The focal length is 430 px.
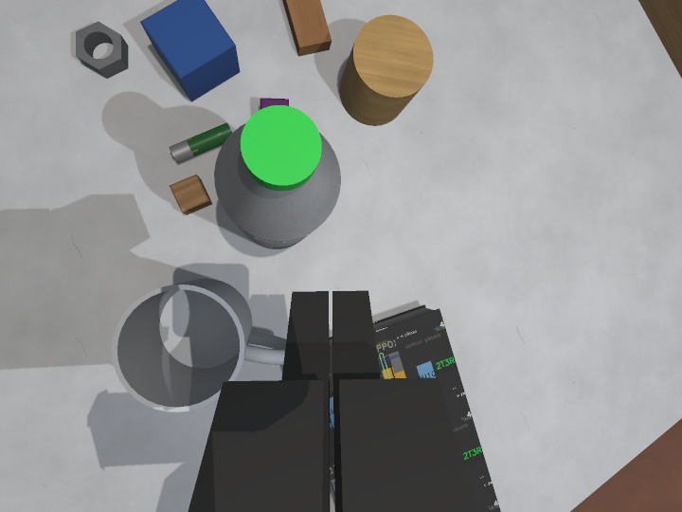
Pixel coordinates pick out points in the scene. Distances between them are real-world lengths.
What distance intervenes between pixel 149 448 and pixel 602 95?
51.5cm

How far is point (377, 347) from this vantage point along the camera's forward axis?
339mm

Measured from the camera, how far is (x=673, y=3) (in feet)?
3.861

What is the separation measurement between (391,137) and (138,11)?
0.756 ft

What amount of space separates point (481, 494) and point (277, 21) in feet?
1.409

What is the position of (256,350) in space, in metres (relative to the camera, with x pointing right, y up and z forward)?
(-0.054, -0.060, 0.275)

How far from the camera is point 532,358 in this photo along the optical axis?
15.65 inches

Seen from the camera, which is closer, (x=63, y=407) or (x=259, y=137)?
(x=259, y=137)

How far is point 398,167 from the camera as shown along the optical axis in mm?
380

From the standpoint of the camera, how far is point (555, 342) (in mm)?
401

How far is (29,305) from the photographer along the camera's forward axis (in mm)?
331

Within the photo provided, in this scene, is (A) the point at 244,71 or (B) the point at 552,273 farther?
(B) the point at 552,273

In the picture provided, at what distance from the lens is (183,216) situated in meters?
0.350

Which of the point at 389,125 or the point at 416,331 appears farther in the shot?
the point at 389,125

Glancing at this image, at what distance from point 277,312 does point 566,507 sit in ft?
1.072

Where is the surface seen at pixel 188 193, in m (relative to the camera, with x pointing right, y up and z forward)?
(-0.117, 0.048, 0.330)

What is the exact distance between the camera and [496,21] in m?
0.397
